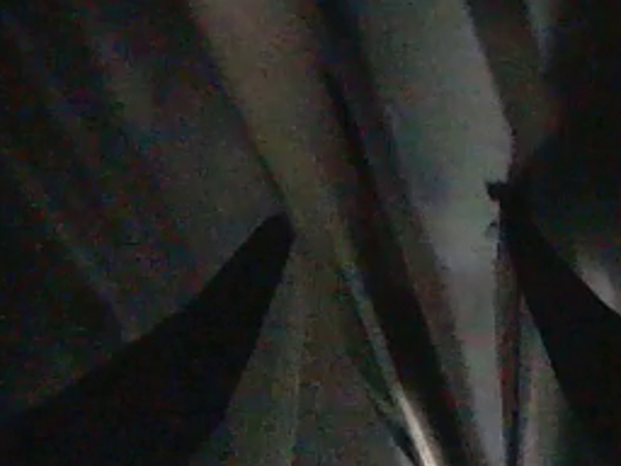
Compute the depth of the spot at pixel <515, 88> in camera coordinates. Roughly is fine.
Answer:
approx. 119 millimeters
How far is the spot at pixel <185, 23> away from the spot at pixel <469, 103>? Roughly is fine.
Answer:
approx. 38 millimeters
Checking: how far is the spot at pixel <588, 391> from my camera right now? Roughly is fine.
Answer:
approx. 85 millimeters
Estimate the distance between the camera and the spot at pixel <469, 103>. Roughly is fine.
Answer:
approx. 124 millimeters
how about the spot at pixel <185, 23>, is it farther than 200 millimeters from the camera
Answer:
no
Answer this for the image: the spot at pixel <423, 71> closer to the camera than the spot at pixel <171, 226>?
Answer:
yes
